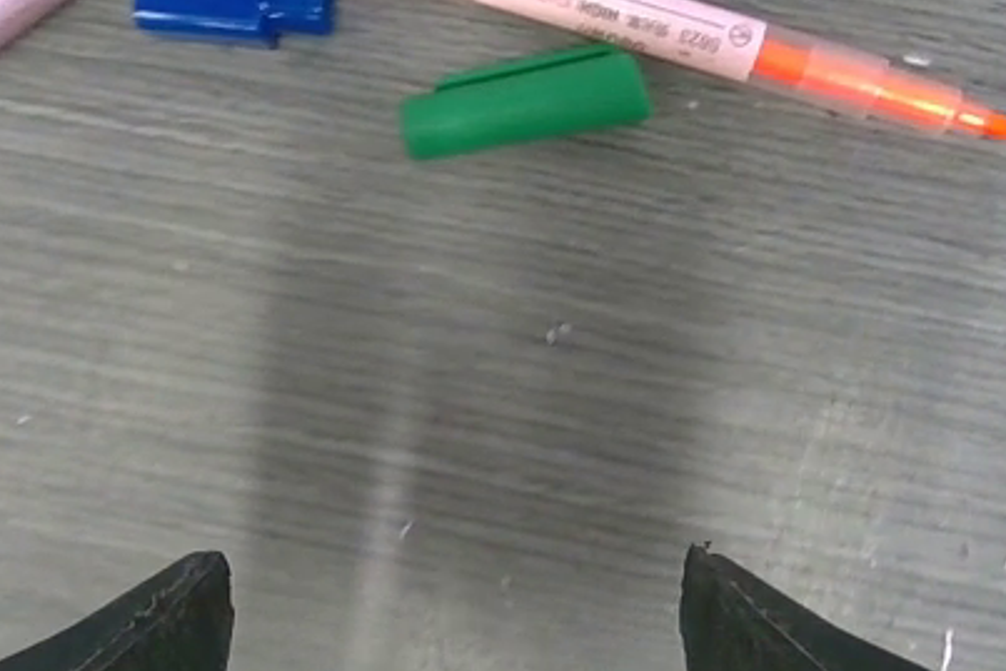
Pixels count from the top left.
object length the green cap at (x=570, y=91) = 4cm
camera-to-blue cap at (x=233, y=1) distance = 17cm
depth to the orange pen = 16cm
